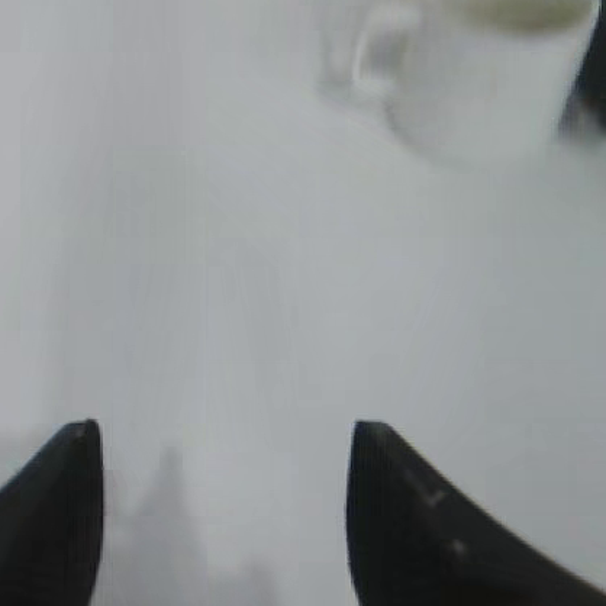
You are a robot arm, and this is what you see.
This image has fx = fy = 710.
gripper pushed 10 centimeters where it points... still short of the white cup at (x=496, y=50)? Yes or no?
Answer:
Yes.
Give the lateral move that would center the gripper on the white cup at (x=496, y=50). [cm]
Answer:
13.1 centimeters to the right.
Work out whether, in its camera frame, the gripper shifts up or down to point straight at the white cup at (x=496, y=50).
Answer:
Up.
